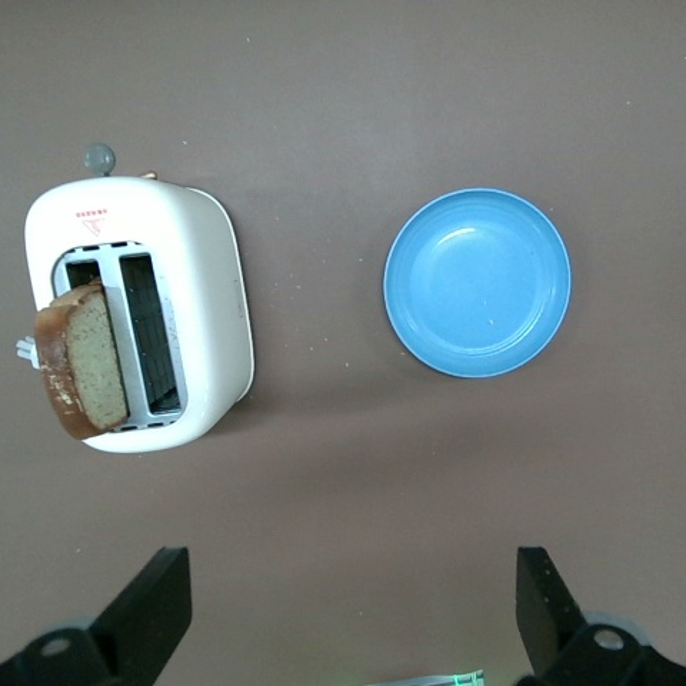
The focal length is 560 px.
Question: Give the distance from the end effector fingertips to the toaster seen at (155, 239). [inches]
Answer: 14 inches

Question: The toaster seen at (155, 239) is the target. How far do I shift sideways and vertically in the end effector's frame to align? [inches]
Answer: 7 inches left and 5 inches up

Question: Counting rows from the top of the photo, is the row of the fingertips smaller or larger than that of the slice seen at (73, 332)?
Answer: larger

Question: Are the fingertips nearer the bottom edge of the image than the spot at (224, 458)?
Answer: yes

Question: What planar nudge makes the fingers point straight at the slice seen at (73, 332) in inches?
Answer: 8 inches left and 2 inches up

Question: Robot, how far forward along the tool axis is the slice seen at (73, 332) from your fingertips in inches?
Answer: 9 inches

